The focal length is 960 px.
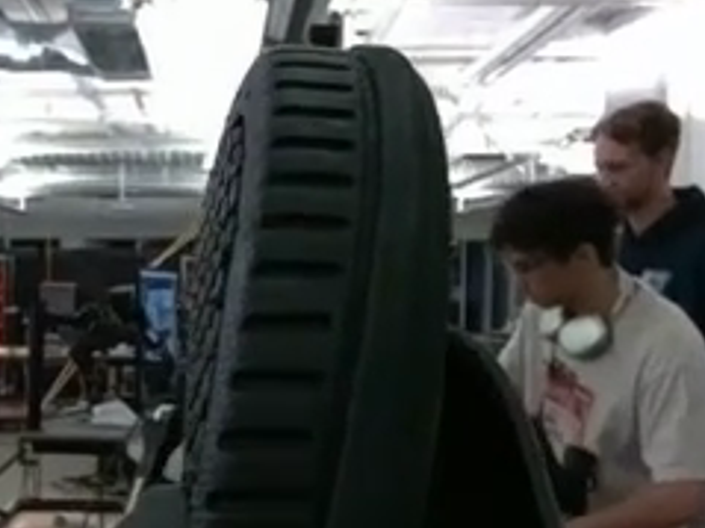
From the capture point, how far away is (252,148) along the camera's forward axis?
0.296 feet

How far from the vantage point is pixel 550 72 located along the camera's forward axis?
5659 mm

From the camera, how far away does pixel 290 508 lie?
77 mm

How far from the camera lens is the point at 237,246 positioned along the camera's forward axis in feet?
0.286

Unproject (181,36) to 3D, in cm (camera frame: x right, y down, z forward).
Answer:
(-100.6, -130.8, 560.4)

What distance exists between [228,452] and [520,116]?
5735mm

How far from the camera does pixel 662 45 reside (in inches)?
219.81

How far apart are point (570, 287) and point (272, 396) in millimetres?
1878

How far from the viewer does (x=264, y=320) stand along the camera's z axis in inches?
3.22

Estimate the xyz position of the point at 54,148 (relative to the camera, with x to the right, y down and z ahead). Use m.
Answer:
(-1.793, -0.700, 5.631)

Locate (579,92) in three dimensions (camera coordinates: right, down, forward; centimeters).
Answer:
(119.5, -91.5, 568.2)

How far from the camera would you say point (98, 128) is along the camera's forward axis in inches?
223.42

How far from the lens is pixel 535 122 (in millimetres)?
5698

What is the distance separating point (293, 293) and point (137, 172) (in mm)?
5792

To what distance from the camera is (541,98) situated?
567.7cm
